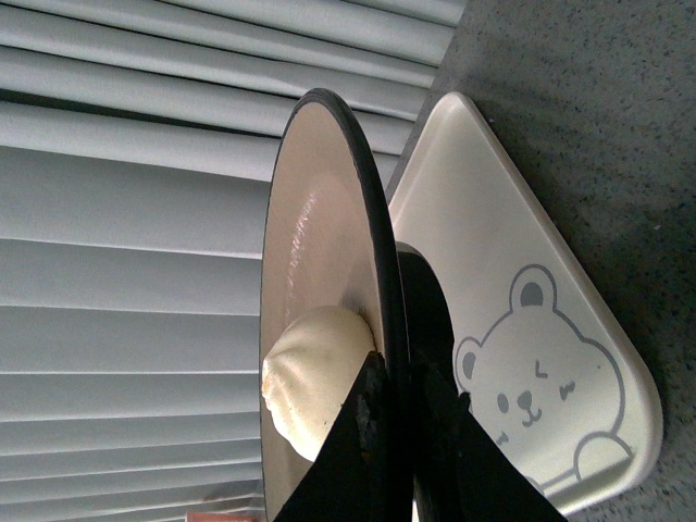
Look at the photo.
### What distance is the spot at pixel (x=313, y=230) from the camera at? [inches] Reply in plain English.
From where the picture was taken, the spot at pixel (x=313, y=230) is about 8.2 inches away.

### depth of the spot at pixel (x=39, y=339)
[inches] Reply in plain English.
The estimated depth of the spot at pixel (x=39, y=339) from the camera is 22.5 inches.

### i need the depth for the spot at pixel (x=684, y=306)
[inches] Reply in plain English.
Relative to the camera, the spot at pixel (x=684, y=306) sits at a depth of 5.9 inches.

